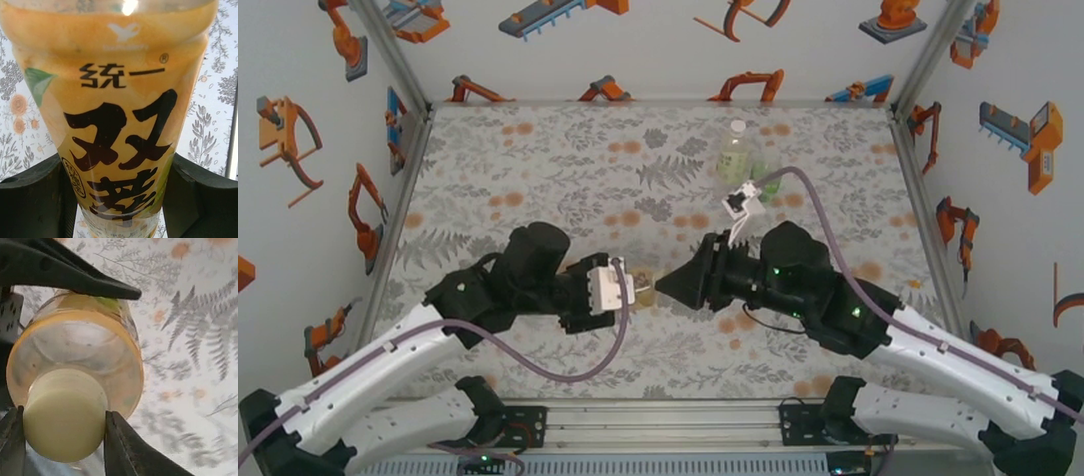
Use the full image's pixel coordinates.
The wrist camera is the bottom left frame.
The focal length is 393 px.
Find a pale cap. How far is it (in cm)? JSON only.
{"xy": [64, 406], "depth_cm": 13.9}
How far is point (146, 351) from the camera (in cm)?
46.7
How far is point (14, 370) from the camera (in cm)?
17.6
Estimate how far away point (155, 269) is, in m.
0.48
